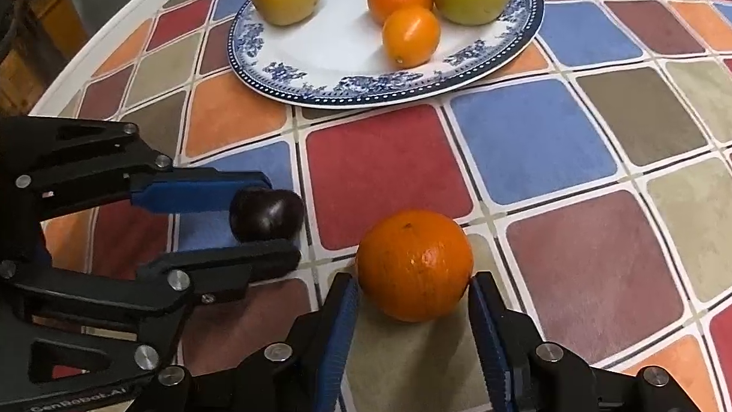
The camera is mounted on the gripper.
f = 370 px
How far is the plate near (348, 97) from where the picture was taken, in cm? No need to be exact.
around 18 centimetres
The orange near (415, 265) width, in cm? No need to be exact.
around 4 centimetres
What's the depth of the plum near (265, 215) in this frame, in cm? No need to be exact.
around 13 centimetres
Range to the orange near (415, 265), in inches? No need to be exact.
around 4 inches
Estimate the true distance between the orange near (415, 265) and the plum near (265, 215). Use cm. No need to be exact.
around 6 centimetres
